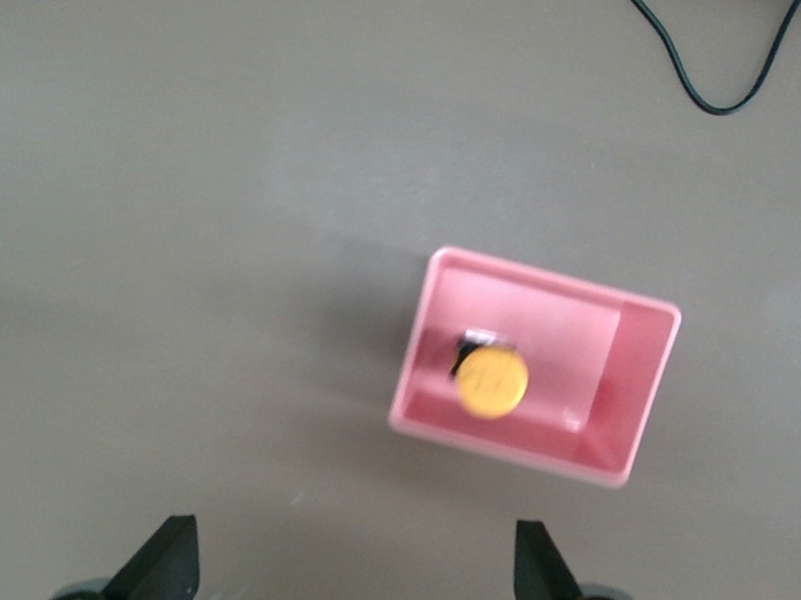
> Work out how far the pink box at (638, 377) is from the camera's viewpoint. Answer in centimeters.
Looks like 33.4 centimeters.
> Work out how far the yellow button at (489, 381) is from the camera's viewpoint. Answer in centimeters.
Looks like 30.5 centimeters.
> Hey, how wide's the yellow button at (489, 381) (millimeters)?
Around 41 millimeters, I'd say.
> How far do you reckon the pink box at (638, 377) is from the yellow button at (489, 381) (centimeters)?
10.2 centimeters
